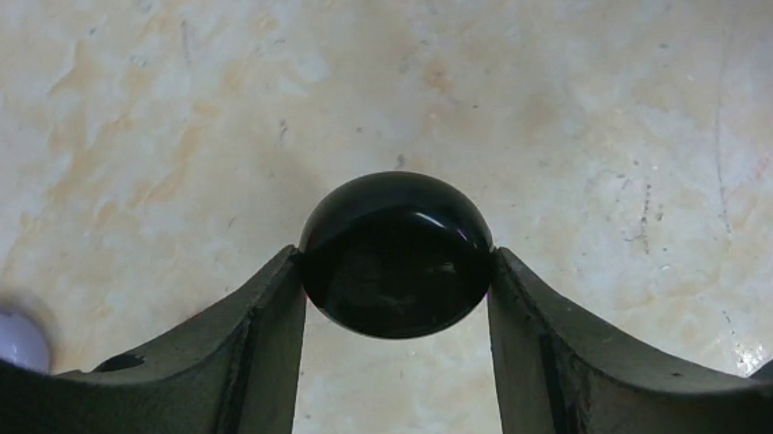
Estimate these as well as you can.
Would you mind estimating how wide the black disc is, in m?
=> 0.044 metres
